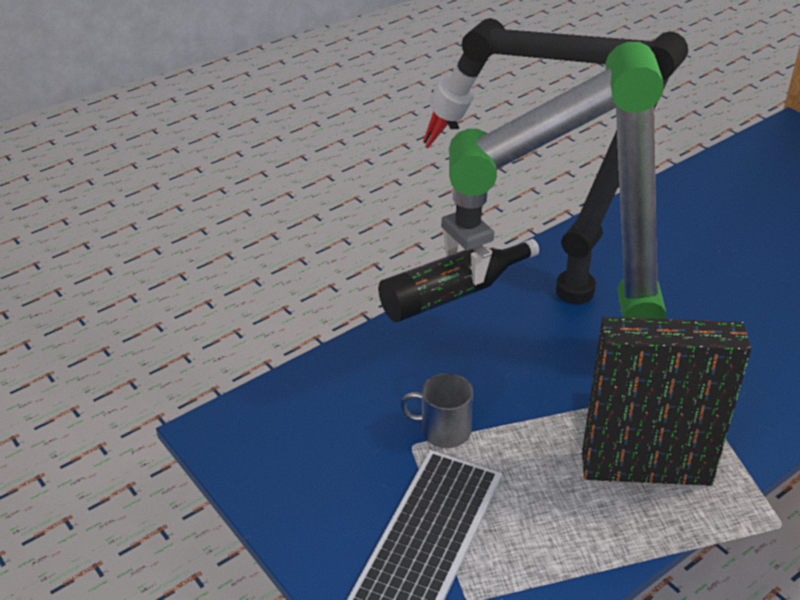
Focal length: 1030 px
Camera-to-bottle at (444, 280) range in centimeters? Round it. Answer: 173 centimeters.
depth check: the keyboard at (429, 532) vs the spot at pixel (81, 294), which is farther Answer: The spot at pixel (81, 294).
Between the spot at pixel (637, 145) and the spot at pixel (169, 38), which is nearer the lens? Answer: The spot at pixel (637, 145).
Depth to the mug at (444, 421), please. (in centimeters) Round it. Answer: 172 centimeters.
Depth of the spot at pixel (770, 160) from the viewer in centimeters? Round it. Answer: 244 centimeters.
